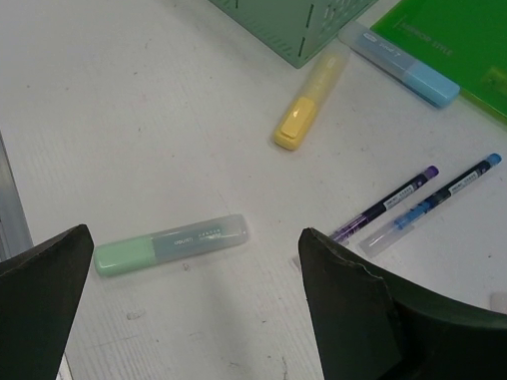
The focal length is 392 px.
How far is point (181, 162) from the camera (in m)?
0.337
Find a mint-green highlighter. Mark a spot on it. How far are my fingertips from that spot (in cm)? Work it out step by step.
Where the fingertips would meet: pixel (193, 237), depth ≈ 14.9 cm
Mint-green highlighter: pixel (172, 242), depth ≈ 30.0 cm
Ahead = object depth - fingertip depth = 30.0 - 14.9 = 15.1 cm
Right of the fingertips ≈ -2.3 cm
Down from the fingertips ≈ 2.1 cm
Distance = sqrt(ahead^2 + right^2 + down^2) = sqrt(15.1^2 + (-2.3)^2 + 2.1^2) = 15.4 cm
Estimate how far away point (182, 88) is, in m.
0.363
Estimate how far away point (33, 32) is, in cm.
39.3
